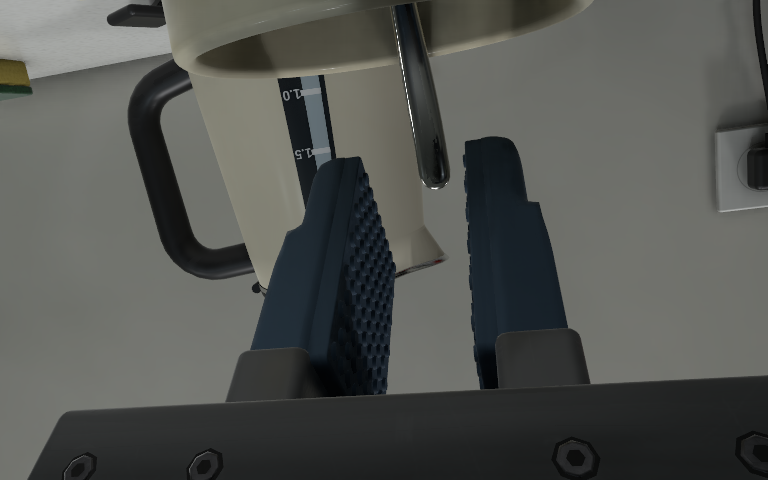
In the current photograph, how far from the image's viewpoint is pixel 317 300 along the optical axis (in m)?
0.092

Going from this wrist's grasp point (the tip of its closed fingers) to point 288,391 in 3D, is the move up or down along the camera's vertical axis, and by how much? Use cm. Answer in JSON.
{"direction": "down", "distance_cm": 2.8}

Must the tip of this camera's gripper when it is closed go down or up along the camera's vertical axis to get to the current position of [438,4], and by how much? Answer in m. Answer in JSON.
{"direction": "up", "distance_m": 0.052}

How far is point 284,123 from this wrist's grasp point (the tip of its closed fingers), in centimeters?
20.7

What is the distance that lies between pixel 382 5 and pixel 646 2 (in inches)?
22.42

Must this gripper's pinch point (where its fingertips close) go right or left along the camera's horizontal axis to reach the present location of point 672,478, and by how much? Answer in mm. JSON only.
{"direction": "right", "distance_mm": 19}

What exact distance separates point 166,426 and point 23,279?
761 mm

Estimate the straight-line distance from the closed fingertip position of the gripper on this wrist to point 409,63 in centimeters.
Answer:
4.0

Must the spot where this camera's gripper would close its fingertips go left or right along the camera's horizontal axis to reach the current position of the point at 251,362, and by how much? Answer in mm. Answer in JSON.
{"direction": "left", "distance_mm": 30}

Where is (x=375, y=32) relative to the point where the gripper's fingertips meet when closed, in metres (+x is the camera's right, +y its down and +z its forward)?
(-0.012, -0.047, 0.012)

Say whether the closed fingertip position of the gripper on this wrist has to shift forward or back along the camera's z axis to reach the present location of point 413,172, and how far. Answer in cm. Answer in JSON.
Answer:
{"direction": "forward", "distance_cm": 23.7}

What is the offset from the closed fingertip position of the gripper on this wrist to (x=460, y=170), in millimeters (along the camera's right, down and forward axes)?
(73, -69, 467)

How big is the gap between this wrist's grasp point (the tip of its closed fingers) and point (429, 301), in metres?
0.513

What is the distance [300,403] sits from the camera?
0.071 metres

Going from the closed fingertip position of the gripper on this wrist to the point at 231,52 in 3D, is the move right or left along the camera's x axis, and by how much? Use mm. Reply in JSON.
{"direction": "left", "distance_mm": 44}

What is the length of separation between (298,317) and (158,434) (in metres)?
0.027

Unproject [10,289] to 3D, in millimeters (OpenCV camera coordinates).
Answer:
(-479, 63, 706)

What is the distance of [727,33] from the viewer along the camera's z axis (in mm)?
535

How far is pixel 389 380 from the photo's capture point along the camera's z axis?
2.184 ft

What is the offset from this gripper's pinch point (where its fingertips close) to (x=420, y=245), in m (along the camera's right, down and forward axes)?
(0.015, 0.011, 0.248)
